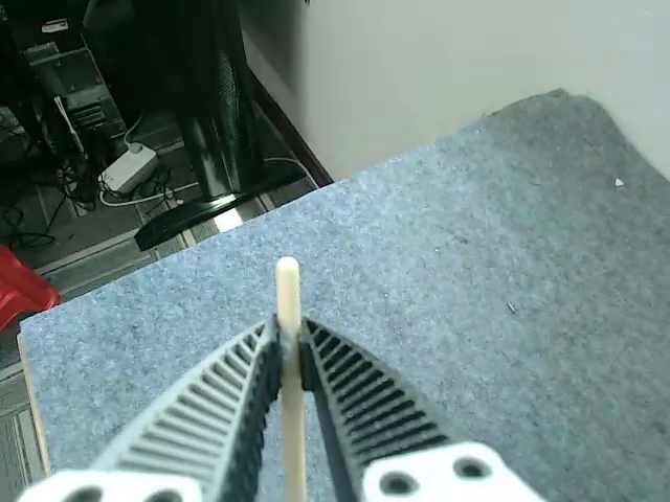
Point to the white wall, then give the depth in inches. If it isn't there, say "N/A".
=> (440, 63), 29.7 inches
Where in the image do you see a black stand, and how far from the camera (in inches)? If it isn't there, say "N/A".
=> (204, 105), 42.1 inches
The single wooden chopstick is how far from the camera? Give it in inches. If it isn't there, say "N/A".
=> It's about 4.9 inches away.
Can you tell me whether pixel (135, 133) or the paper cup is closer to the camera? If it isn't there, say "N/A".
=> N/A
Do you have the white power strip in sight? (Y/N)
=> Y
